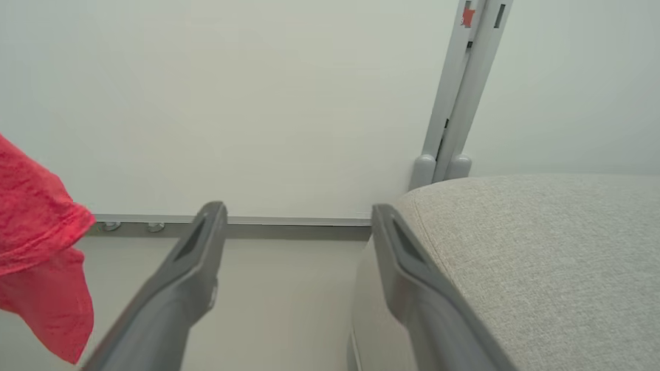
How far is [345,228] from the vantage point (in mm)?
871

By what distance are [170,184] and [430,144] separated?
0.508 meters

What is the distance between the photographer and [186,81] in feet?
1.911

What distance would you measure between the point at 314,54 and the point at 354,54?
0.065 m

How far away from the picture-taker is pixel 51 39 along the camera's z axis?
51.7 cm

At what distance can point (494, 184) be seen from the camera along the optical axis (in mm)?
424

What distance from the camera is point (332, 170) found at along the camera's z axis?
70.8cm

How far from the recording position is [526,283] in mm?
298

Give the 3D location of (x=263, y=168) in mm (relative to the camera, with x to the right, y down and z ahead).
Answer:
(-129, -33, 690)

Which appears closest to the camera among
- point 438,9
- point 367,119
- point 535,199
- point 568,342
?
point 568,342

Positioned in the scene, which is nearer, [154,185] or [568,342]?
[568,342]

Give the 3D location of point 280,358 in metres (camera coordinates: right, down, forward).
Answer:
(-0.080, 0.281, 0.581)

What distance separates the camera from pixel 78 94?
569mm

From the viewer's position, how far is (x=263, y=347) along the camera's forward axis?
23.33 inches

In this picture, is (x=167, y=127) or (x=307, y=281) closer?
(x=167, y=127)

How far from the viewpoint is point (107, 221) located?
2.542ft

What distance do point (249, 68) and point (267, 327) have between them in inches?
17.52

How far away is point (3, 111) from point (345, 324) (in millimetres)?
721

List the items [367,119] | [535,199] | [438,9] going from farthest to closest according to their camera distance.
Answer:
1. [367,119]
2. [438,9]
3. [535,199]

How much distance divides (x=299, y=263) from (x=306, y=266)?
16 mm

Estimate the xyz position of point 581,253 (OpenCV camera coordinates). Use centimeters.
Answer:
(20.5, 5.6, 31.8)

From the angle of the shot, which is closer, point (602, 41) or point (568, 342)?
point (568, 342)

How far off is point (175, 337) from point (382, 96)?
610 millimetres
